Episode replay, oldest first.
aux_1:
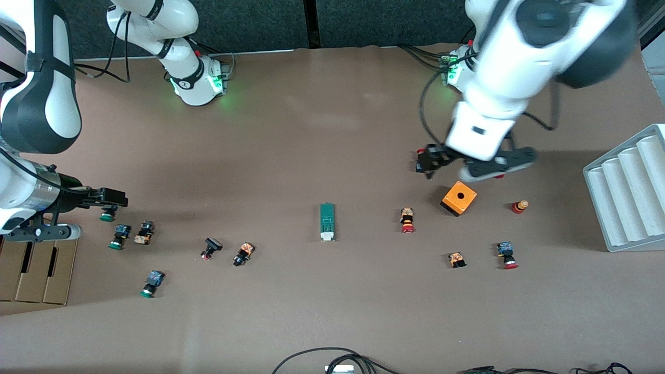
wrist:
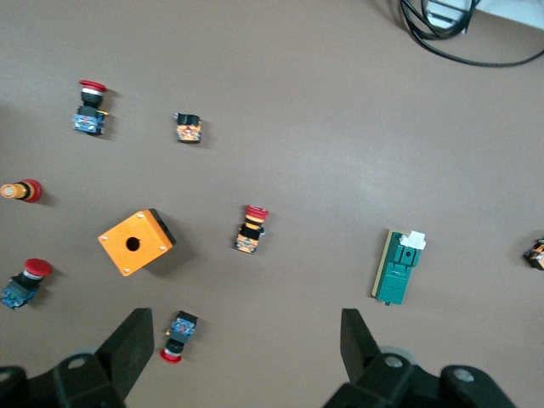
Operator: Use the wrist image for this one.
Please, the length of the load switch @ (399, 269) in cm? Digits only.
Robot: 13
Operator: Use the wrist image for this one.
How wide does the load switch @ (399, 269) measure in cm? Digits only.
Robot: 5
